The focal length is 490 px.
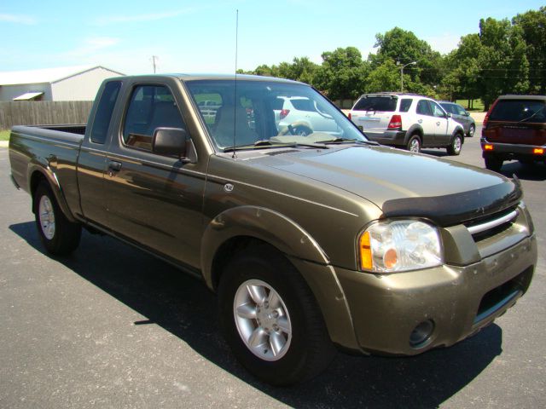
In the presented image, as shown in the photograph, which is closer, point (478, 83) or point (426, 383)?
point (426, 383)

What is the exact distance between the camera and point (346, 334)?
243 cm

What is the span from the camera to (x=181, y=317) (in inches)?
153

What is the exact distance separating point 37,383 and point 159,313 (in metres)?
1.15

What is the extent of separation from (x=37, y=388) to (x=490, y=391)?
2.68m

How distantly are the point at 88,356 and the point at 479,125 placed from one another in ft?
128

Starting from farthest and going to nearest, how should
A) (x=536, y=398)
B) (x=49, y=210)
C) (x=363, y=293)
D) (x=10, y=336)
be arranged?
(x=49, y=210) → (x=10, y=336) → (x=536, y=398) → (x=363, y=293)

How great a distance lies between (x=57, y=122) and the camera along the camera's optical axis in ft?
94.6

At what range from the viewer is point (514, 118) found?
11.0 m

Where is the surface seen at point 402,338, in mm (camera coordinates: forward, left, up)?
(2336, -619, -643)

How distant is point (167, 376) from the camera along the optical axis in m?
3.02

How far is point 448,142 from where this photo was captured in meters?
16.3

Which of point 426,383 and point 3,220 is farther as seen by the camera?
point 3,220

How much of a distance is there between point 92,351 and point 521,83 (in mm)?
83126

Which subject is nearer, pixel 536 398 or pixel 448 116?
pixel 536 398

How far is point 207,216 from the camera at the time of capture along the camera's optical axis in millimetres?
3123

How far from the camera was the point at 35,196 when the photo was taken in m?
5.45

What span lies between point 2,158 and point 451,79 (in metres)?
76.9

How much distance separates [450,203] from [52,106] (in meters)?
29.9

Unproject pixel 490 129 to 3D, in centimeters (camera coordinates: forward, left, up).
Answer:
(1134, -507, 173)

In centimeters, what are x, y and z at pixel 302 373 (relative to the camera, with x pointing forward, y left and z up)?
(267, -16, -93)

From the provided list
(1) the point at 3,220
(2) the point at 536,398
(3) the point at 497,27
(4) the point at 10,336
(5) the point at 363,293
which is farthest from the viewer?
(3) the point at 497,27

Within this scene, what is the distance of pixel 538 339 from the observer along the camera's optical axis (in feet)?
11.6
